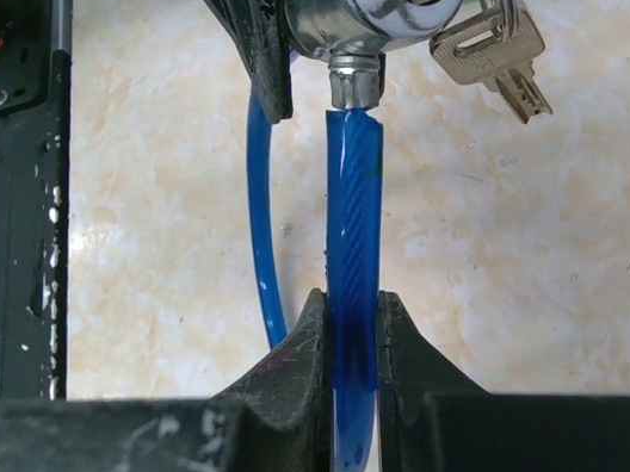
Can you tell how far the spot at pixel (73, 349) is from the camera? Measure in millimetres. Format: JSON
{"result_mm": 367}
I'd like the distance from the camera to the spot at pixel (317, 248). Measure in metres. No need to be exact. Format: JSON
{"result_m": 0.33}
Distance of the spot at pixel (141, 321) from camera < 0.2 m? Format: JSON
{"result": false}
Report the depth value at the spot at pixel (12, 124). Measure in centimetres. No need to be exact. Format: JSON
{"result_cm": 44}
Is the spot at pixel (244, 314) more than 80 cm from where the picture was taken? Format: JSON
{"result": false}
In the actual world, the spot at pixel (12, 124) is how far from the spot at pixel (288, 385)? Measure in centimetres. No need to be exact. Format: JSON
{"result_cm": 44}
